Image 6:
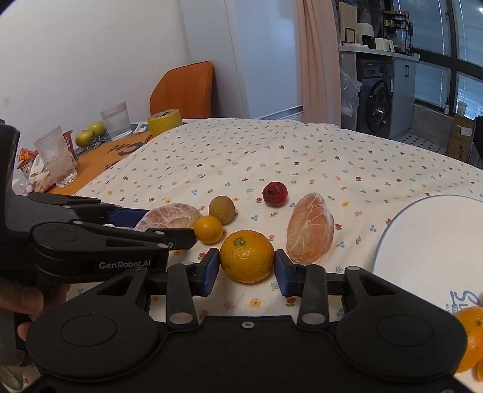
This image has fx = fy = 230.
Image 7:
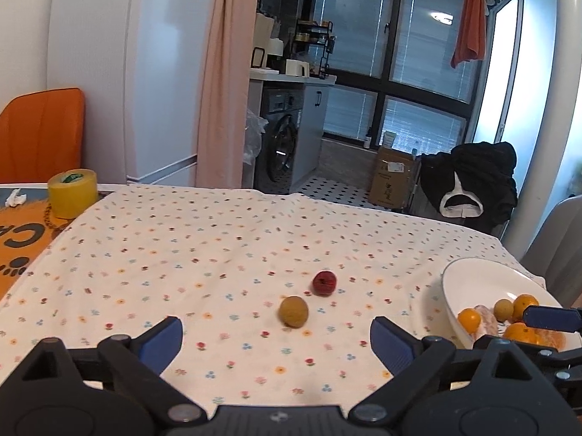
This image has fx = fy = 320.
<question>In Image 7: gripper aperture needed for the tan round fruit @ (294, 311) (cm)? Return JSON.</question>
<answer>{"value_cm": 2.7}</answer>
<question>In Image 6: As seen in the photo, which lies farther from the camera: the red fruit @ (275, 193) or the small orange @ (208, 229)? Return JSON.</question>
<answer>{"value": "red fruit"}</answer>
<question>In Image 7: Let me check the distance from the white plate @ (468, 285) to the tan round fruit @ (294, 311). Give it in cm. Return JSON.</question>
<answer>{"value_cm": 22.0}</answer>
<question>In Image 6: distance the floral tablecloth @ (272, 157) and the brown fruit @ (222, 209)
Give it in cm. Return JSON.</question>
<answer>{"value_cm": 13.3}</answer>
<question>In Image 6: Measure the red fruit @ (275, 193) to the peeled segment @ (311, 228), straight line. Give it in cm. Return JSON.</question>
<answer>{"value_cm": 5.9}</answer>
